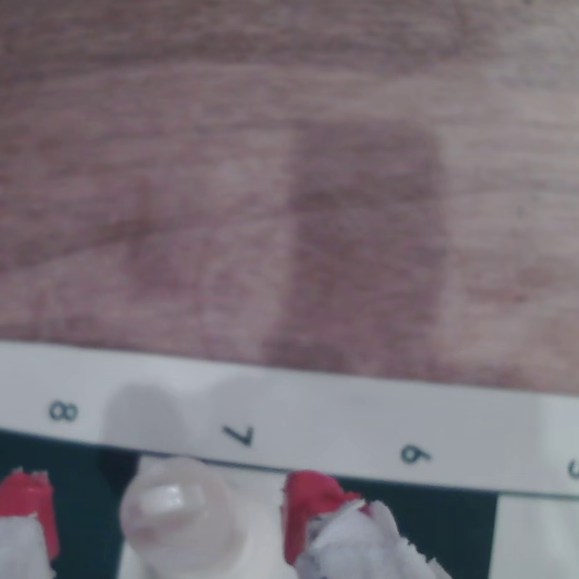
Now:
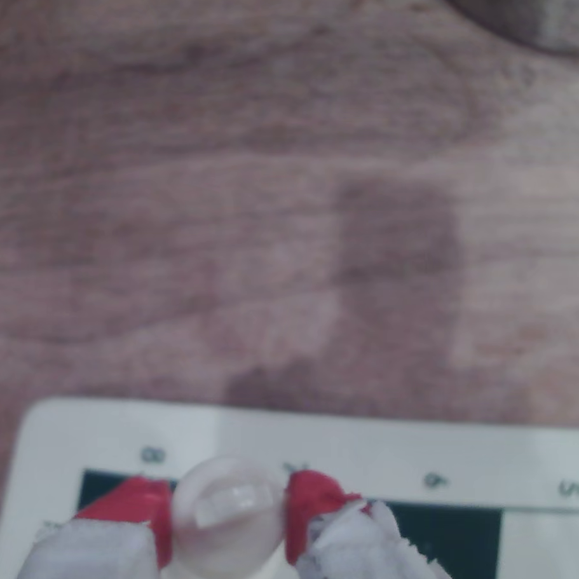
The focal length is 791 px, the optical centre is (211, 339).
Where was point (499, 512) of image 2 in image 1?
[494, 496]
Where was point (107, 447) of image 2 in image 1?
[9, 400]
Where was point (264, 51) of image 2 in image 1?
out of view
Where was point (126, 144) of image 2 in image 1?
[59, 52]
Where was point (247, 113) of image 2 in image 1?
[199, 18]
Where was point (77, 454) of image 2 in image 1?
out of view
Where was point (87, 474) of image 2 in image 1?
out of view
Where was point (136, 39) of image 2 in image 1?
out of view
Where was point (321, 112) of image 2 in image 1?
[286, 19]
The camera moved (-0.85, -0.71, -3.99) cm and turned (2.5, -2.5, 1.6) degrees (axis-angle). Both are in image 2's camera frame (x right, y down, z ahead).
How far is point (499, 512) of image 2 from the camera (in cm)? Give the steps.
Same point in image 1: (494, 496)
Lens distortion: too large to triangulate
Depth by eye ≈ 18.4 cm
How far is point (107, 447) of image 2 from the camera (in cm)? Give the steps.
Same point in image 1: (9, 400)
Lens distortion: too large to triangulate
Depth by eye ≈ 20.9 cm
